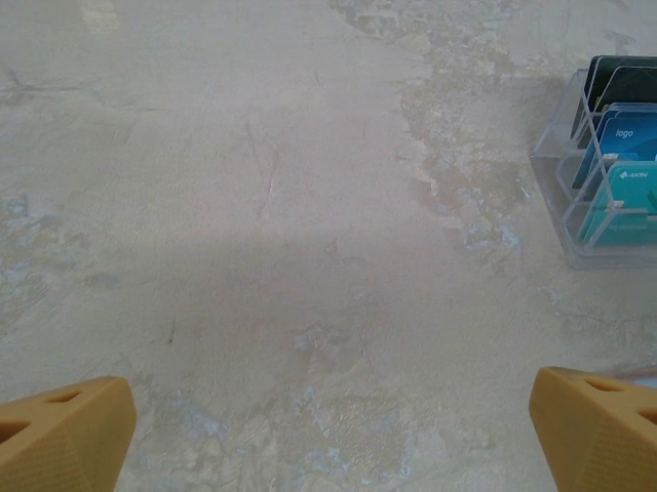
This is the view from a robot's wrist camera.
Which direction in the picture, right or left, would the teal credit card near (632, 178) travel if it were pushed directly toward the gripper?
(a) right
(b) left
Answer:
(b)
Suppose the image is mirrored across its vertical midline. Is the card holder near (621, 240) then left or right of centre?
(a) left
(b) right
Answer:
(a)
